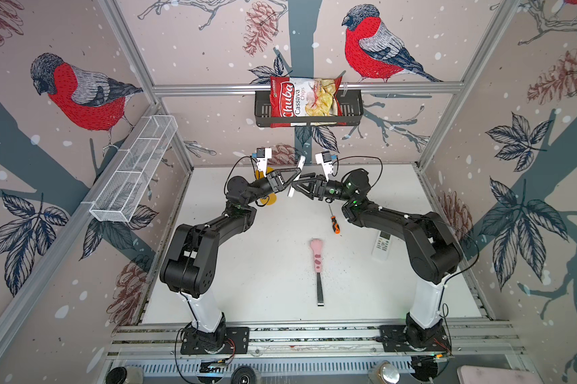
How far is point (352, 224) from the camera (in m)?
0.76
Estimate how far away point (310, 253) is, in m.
0.93
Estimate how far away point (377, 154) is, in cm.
122.9
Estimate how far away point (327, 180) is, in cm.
74.2
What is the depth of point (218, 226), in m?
0.57
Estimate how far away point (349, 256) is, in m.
0.93
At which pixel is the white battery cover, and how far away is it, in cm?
(309, 236), 98.3 cm
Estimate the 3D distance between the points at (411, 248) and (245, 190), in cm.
42.8
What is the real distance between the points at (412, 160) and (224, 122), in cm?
95.8
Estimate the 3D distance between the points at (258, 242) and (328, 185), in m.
0.40
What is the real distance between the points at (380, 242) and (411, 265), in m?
0.41
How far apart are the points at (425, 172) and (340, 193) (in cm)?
75.8
